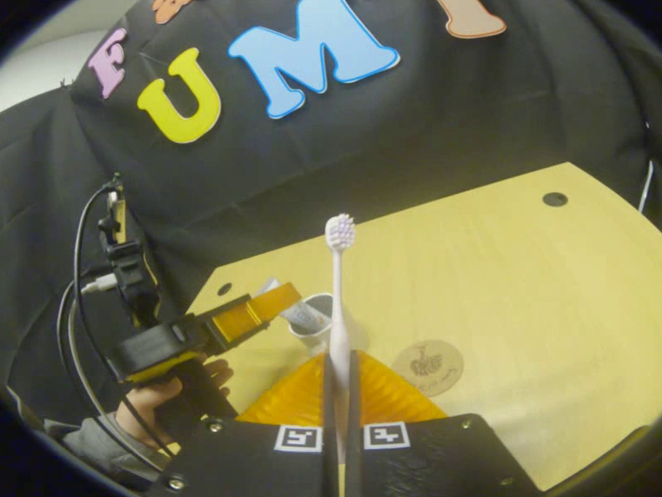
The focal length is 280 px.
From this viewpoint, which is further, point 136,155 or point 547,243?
point 136,155

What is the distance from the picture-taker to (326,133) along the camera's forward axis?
56.0cm

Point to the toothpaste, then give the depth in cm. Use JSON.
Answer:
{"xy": [297, 315], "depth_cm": 28.8}

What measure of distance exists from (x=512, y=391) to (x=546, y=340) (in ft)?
0.24

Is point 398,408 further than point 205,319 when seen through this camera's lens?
No

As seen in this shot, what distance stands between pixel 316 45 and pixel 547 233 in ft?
1.99

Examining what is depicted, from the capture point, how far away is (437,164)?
1.740 ft

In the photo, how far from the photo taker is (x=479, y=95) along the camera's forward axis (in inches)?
15.62

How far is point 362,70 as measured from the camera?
43.5 cm

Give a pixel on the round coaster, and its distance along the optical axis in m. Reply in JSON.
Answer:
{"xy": [428, 367], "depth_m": 0.244}

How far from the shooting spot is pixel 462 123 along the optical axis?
45.1 cm

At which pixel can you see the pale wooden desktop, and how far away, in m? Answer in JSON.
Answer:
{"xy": [539, 302], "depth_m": 0.240}

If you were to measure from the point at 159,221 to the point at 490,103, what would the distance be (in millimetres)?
1121

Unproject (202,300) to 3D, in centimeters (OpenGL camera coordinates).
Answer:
(-38.3, -17.8, -72.5)

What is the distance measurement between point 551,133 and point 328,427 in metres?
0.68

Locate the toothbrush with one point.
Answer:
(338, 294)

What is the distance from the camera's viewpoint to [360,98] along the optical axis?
481 millimetres

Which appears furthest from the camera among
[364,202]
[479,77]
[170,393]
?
[364,202]

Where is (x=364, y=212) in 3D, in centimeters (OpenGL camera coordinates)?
(8.3, 10.1, -66.9)

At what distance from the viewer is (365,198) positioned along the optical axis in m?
0.64

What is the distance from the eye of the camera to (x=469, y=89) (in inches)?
15.54
